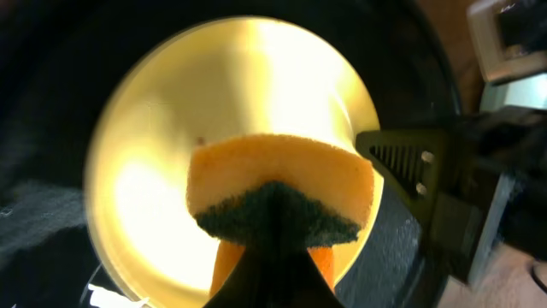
<question>Camera-to-spot at [49, 113] range, in millimeters?</question>
<answer>136</answer>
<question>Which of the spot at [372, 284] or the spot at [2, 103] is the shorter distance from the camera?</question>
<answer>spot at [2, 103]</answer>
<question>How far is the spot at [483, 131] to the spot at [46, 229], in millimeters?</question>
<answer>226</answer>
<question>Less than 200 millimetres from the camera: is that where the spot at [483, 131] is? Reply YES or NO.</question>
<answer>YES</answer>
